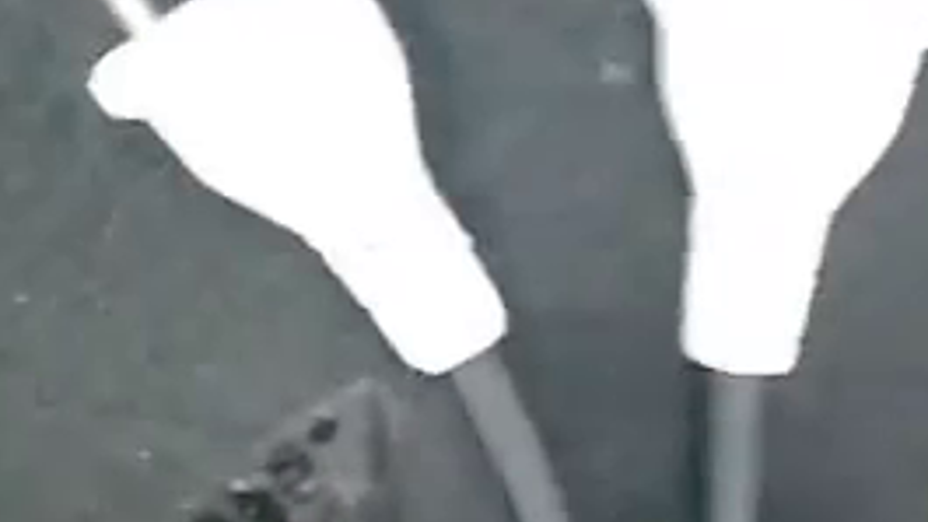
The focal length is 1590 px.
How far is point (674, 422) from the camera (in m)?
0.156
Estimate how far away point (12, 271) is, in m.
0.142
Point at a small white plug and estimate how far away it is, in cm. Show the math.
Position in the image: (789, 50)
Opposite edges: (664, 99), (918, 68)
Size in pixels = √((918 − 664)² + (99 − 68)²) = 256 px
Real size ≈ 2.4 cm
Distance = focal length × real size / size in pixels = 1590 × 2.4 / 256 = 14.9 cm
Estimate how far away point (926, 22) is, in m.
0.146
